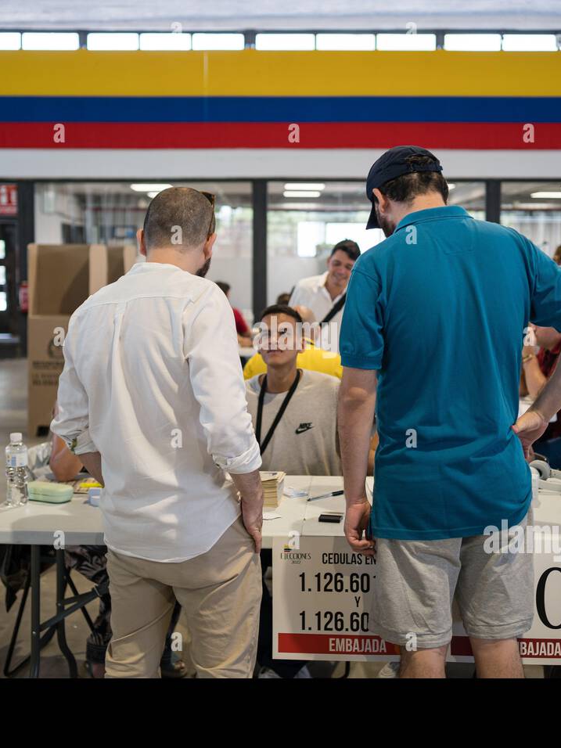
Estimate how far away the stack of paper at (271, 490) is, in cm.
260.5
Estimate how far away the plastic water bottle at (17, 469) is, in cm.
275.8
